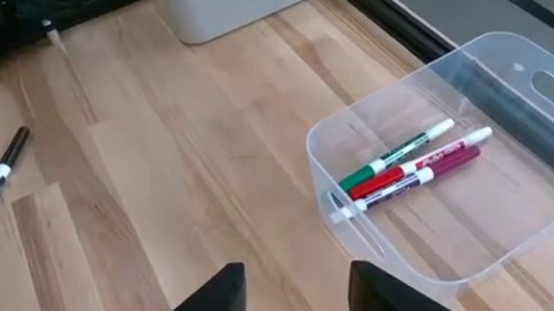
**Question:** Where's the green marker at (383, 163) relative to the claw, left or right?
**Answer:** Right.

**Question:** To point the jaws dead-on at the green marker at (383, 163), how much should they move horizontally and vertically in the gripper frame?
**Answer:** Right 8.9 centimetres and down 4.6 centimetres.

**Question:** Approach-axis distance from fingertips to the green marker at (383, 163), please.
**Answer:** Around 26.3 centimetres.

